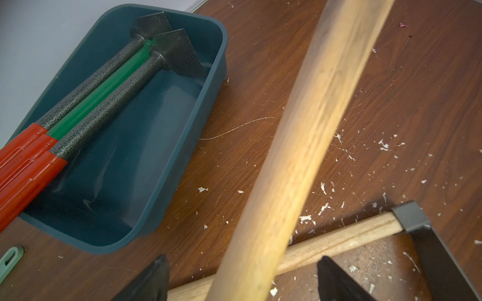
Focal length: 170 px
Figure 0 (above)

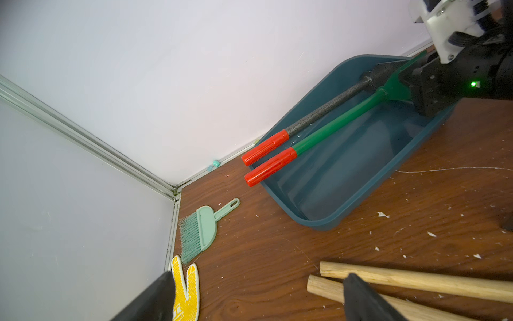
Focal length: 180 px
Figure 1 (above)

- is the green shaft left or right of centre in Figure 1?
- Right.
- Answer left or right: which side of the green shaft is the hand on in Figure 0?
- Right.
